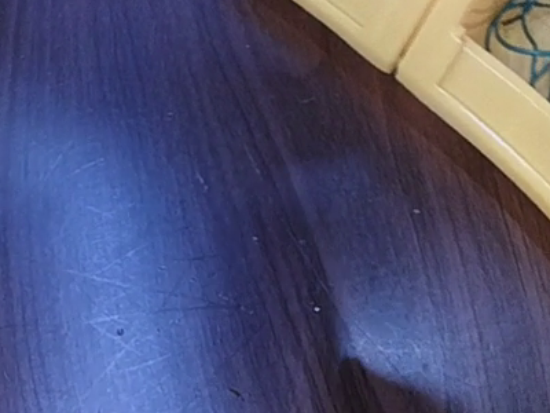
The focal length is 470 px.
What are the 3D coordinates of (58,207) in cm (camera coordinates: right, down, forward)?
(-9.6, 0.0, 19.3)

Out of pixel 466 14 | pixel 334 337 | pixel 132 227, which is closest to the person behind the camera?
pixel 466 14

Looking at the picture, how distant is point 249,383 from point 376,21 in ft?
0.46

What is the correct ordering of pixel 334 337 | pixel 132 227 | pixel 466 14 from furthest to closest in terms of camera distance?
pixel 132 227, pixel 334 337, pixel 466 14

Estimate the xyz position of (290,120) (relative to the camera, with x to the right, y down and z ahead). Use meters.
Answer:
(0.007, -0.035, 0.188)

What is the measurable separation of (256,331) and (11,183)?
0.14 meters

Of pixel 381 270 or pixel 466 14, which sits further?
pixel 381 270

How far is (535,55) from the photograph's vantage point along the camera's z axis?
17.8 cm

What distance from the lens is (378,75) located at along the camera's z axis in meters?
0.19

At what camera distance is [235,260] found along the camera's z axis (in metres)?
0.18

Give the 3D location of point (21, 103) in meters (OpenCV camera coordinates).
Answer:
(-0.129, -0.053, 0.210)

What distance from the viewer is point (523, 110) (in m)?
0.13

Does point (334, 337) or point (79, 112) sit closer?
point (334, 337)

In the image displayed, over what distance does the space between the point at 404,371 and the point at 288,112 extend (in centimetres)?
11.1

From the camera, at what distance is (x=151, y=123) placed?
196 millimetres

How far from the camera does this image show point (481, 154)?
17.5cm

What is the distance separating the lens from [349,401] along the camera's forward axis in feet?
0.52

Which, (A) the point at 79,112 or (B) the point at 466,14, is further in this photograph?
(A) the point at 79,112

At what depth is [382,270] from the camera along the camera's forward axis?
169mm

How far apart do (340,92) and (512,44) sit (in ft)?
0.27

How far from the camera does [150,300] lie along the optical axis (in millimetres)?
177

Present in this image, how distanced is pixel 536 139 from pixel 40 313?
0.20 metres

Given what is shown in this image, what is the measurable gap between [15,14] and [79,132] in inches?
4.06
